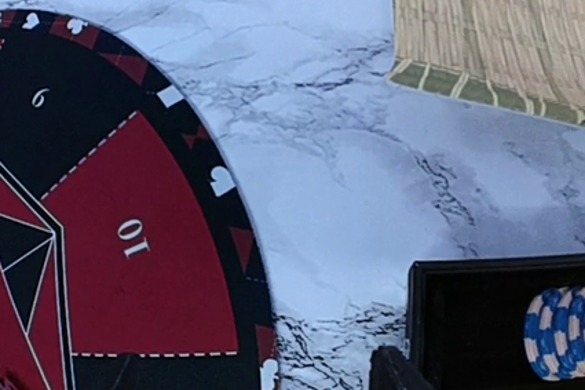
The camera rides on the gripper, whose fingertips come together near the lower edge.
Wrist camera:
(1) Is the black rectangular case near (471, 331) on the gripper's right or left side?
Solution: Right.
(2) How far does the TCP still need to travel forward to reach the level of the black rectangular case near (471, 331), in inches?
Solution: 2.0 in.
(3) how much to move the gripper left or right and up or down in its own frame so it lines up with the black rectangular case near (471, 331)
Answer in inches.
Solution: Right 3.3 in; down 2.1 in.
